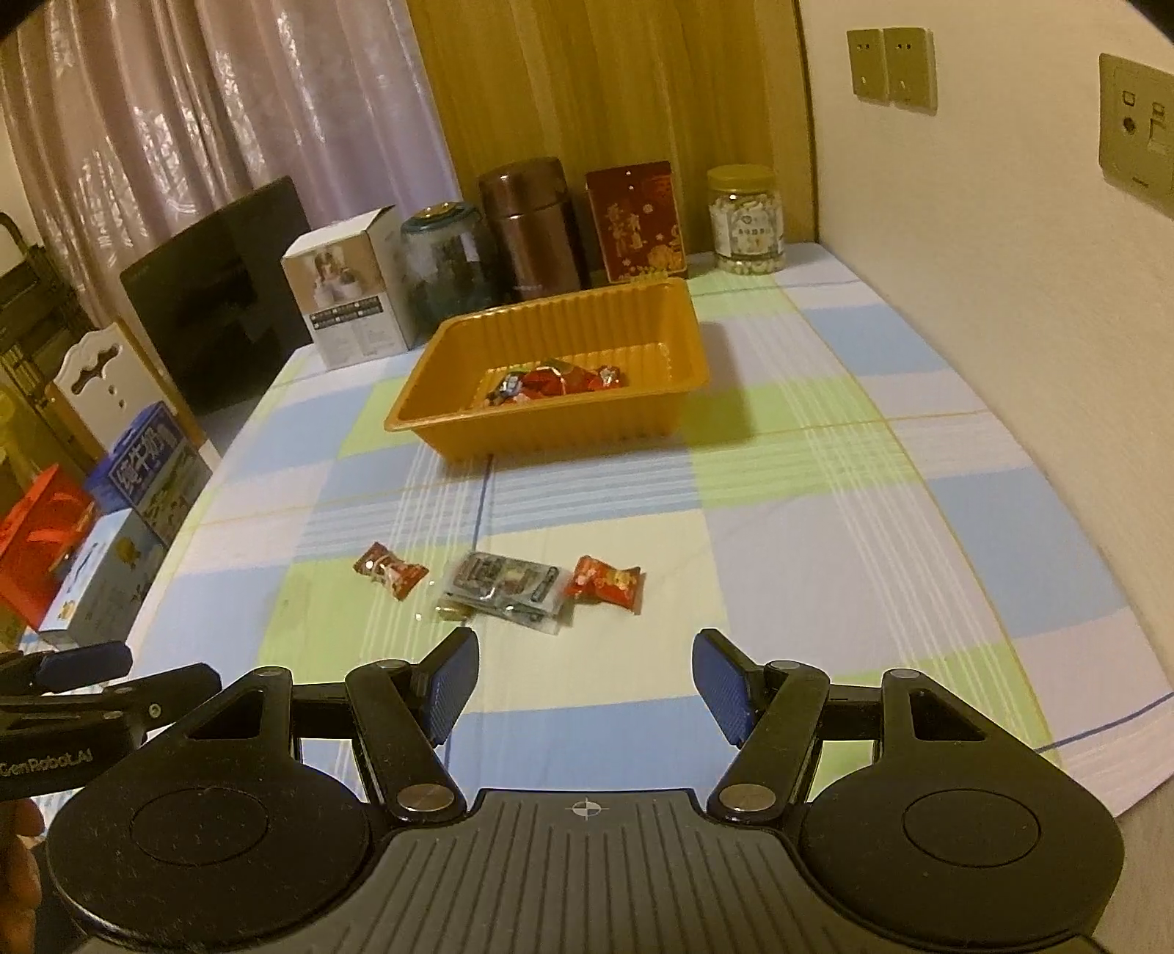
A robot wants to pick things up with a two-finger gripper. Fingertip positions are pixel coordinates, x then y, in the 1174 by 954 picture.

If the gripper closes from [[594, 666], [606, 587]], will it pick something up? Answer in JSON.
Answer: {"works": false, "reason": "finger_hits_object"}

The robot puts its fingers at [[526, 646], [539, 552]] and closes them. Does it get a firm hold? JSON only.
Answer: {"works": true}

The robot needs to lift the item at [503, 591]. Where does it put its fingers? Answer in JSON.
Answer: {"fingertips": [[536, 638], [549, 560]]}

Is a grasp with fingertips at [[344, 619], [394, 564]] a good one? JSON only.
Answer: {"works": false, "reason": "finger_hits_object"}

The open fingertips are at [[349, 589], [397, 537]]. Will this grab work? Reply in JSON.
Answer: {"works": true}

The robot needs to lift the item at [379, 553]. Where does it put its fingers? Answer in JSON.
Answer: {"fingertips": [[348, 592], [398, 535]]}

